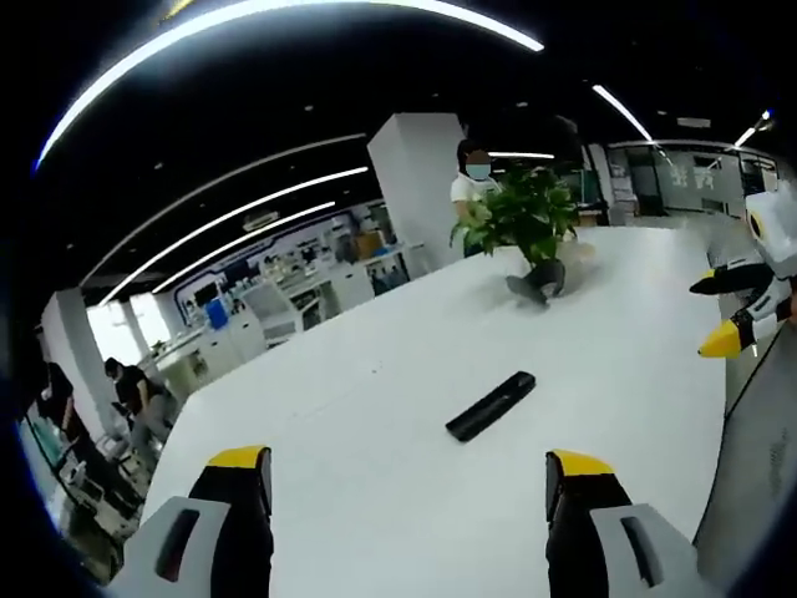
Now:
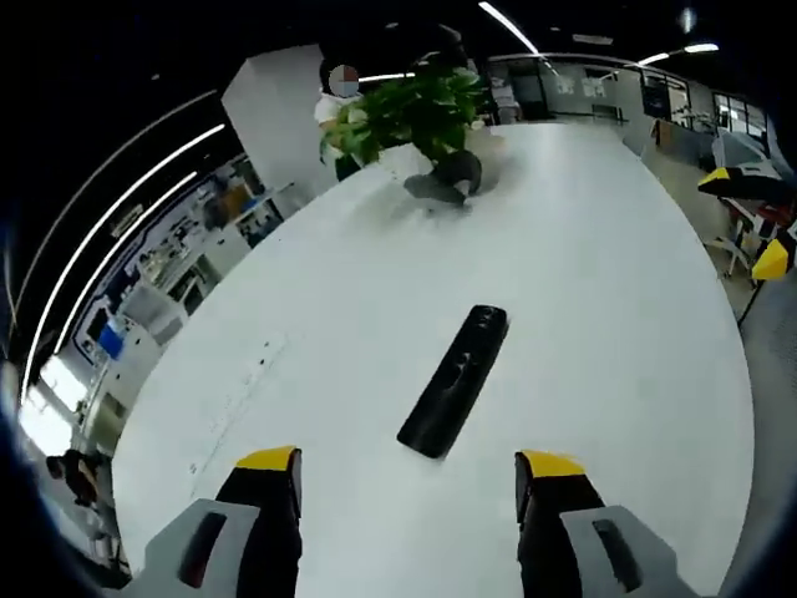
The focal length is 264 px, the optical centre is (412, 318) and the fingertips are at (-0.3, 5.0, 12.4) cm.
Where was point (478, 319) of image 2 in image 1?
[518, 379]
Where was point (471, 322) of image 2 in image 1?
[512, 380]
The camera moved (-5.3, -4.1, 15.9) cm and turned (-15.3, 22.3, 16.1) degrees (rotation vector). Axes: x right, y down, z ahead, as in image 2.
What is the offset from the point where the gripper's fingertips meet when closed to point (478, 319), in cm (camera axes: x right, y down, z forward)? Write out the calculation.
Match in image 1: (518, 379)
Lens distortion: too large to triangulate
Estimated depth ~ 24.2 cm
Right of the camera ~ 6.3 cm
Down from the camera ~ 0.1 cm
Offset = (right, down, depth) - fingertips = (6.3, 0.1, 24.2) - (-0.3, 5.0, 12.4) = (6.6, -4.9, 11.8) cm
Between the fingers? no
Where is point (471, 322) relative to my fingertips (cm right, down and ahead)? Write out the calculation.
Match in image 1: (512, 380)
Lens distortion: too large to triangulate
Estimated depth ~ 24.4 cm
Right of the camera ~ 5.6 cm
Down from the camera ~ 0.3 cm
Offset = (right, down, depth) - fingertips = (5.6, 0.3, 24.4) - (-0.3, 5.0, 12.4) = (5.9, -4.7, 12.0) cm
Between the fingers? no
